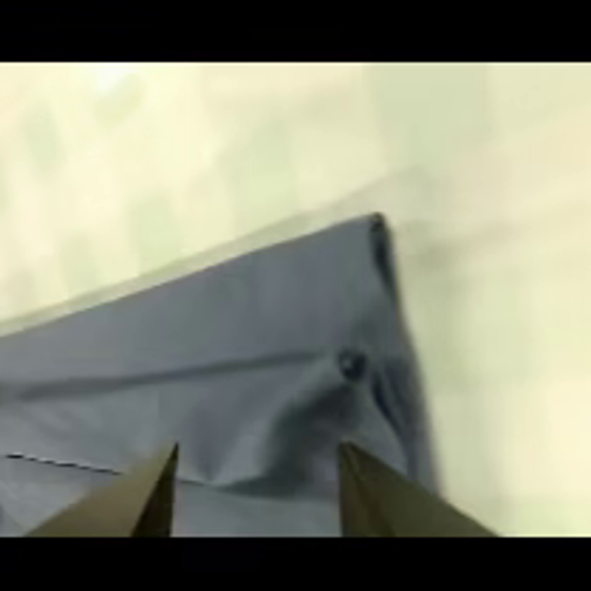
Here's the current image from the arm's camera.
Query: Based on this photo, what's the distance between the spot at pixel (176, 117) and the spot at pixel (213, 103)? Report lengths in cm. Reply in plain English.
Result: I'd say 2.6 cm.
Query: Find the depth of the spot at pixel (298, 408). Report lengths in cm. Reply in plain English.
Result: 28.8 cm from the camera.
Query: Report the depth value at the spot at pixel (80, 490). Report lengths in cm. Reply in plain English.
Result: Looks like 42.0 cm.
